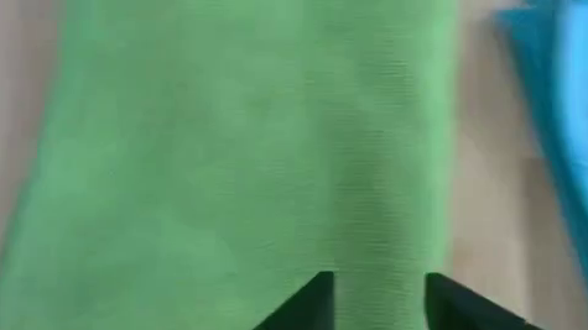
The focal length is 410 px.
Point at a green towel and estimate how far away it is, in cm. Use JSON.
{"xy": [239, 168], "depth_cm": 15.6}
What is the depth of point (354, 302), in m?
0.153
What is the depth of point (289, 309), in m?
0.082
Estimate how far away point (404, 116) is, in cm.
16.5
